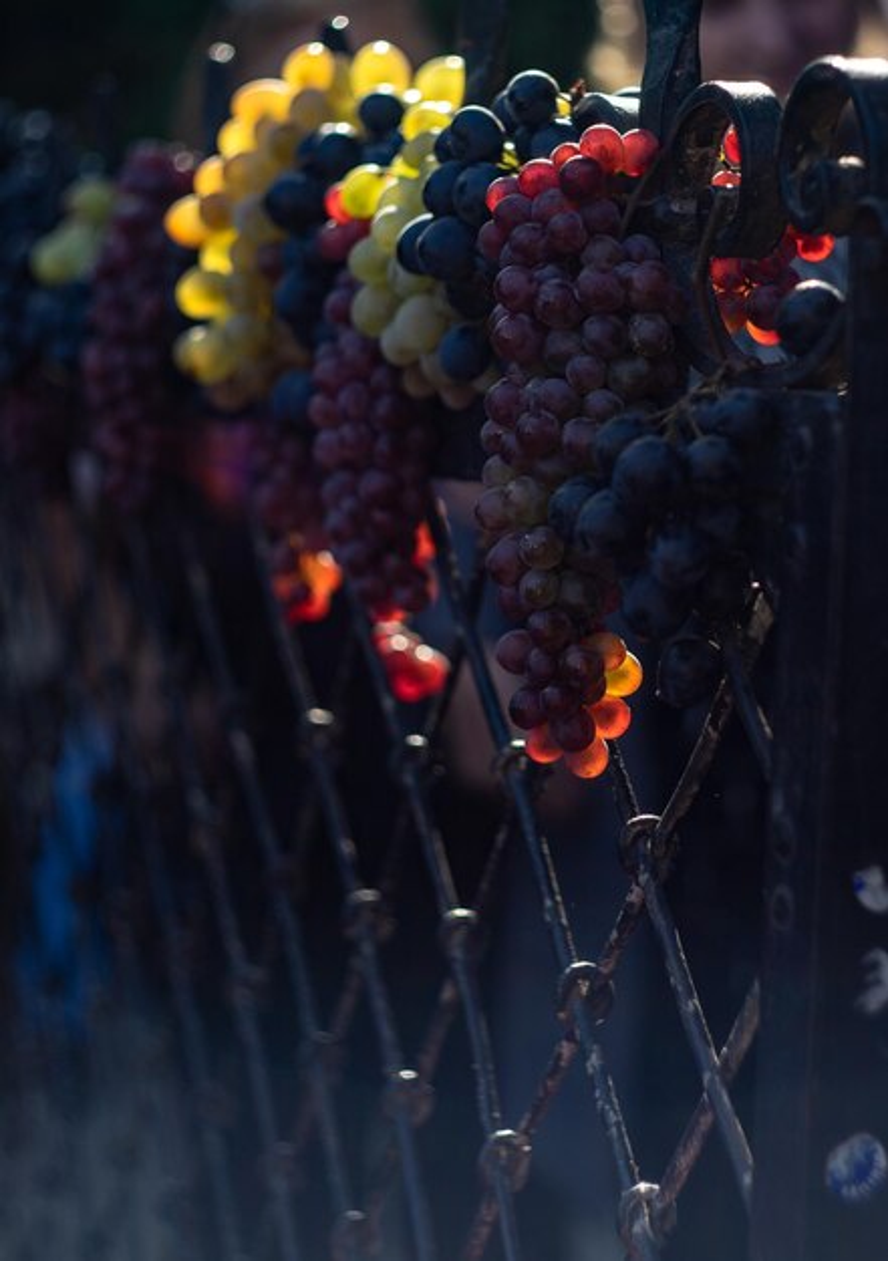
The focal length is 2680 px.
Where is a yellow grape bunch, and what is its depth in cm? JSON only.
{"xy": [244, 218], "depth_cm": 121.6}
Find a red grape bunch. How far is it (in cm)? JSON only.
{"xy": [566, 428], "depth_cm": 94.3}
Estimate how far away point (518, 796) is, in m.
1.089
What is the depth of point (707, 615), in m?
0.924
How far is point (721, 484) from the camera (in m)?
0.890
